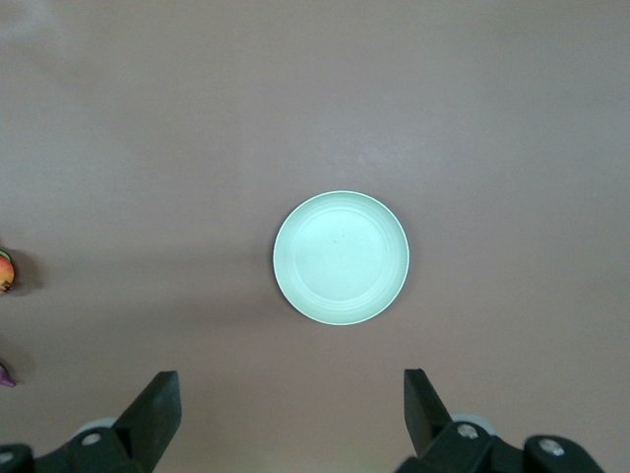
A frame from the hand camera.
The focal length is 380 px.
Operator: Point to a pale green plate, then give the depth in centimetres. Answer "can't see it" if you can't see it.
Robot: (342, 256), 64.4 centimetres
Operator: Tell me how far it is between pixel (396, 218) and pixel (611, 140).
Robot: Around 38.8 centimetres.
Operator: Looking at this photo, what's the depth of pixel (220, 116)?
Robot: Around 62.2 centimetres.
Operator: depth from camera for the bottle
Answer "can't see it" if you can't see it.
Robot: can't see it
